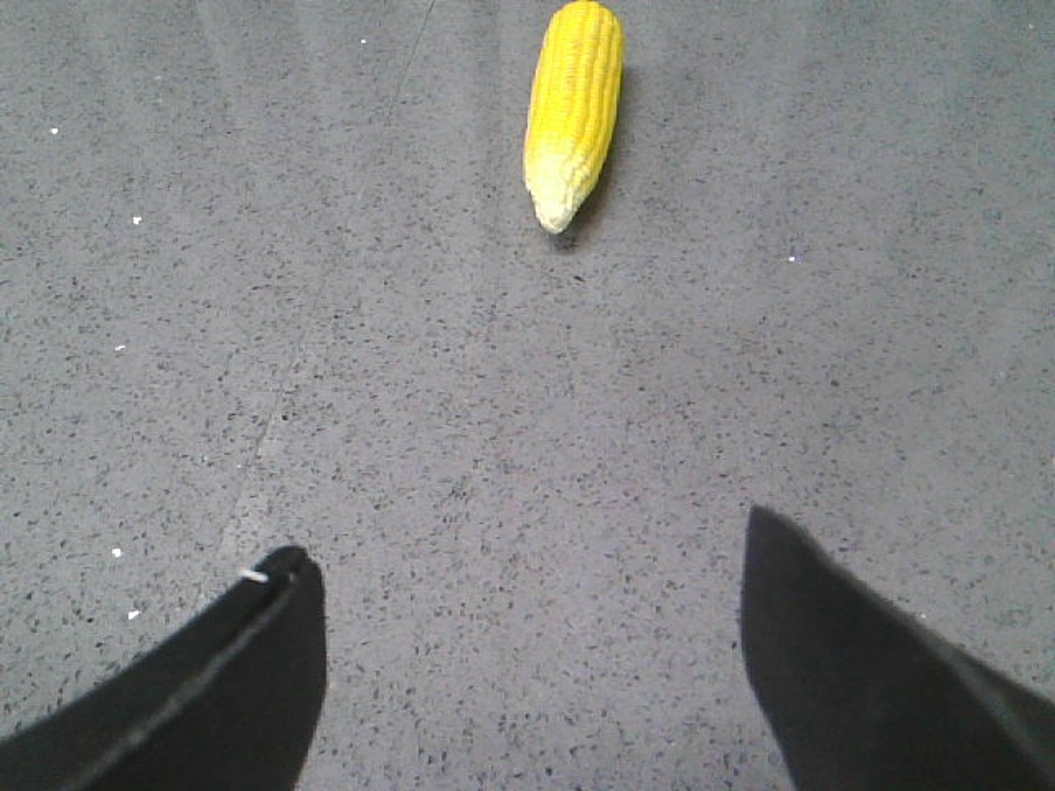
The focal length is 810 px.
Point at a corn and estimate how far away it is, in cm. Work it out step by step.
Location: (581, 58)
Opposite edges: (529, 110), (614, 123)
Size in pixels = sqrt((614 - 529)**2 + (123 - 110)**2) = 86 px
Actual size ~ 4.5 cm
Depth = focal length * actual size / size in pixels = 810 * 4.5 / 86 = 42.4 cm
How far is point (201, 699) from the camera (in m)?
0.08
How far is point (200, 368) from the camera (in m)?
0.35
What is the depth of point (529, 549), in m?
0.30
